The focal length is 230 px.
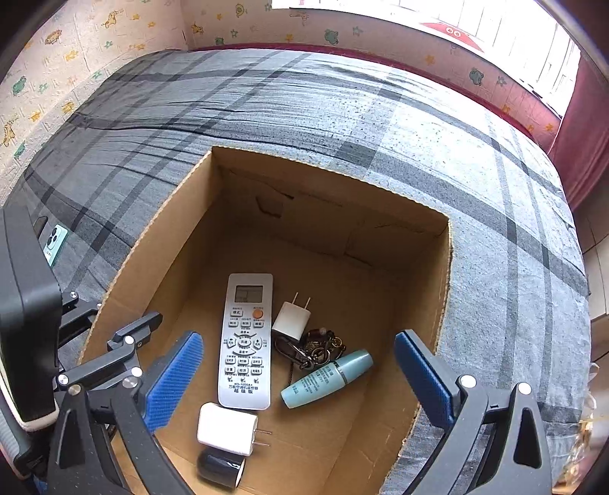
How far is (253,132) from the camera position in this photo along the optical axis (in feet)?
1.216

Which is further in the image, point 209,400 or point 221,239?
point 221,239

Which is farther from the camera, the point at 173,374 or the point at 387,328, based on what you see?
the point at 387,328

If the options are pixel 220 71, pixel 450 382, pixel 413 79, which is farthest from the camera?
pixel 220 71

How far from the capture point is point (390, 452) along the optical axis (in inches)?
3.70

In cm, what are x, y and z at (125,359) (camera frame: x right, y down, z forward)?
(-11.7, 6.3, 11.5)

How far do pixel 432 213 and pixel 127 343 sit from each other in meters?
0.241

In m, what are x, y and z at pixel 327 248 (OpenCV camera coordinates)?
(0.029, -0.017, 0.251)

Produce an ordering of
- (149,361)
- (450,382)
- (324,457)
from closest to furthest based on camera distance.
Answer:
(450,382), (324,457), (149,361)

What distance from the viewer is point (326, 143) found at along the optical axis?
0.344 m

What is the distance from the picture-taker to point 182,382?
84 millimetres

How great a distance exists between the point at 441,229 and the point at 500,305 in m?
0.193

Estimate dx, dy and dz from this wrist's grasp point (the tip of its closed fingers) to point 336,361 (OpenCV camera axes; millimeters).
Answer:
(31, 50, 67)

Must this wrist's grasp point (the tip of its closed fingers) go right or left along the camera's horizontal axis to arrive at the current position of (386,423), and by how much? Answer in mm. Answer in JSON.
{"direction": "right", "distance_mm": 57}

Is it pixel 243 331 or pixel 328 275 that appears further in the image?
pixel 328 275

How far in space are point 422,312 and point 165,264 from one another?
0.670ft

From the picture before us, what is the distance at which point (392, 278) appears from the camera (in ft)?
0.801

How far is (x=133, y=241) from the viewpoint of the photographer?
0.273m

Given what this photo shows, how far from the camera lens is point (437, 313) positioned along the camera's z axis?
126mm

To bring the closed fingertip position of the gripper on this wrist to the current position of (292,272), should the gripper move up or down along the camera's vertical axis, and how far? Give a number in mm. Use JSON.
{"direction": "up", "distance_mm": 28}

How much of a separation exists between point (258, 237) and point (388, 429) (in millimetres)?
232

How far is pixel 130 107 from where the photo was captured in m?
0.484

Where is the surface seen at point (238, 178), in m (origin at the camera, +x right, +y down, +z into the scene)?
(-0.059, -0.082, 0.206)

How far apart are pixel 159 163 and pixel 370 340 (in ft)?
1.428

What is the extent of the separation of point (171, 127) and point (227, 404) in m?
0.526

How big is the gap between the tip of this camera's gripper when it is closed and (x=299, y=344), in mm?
92

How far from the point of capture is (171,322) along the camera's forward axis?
217mm
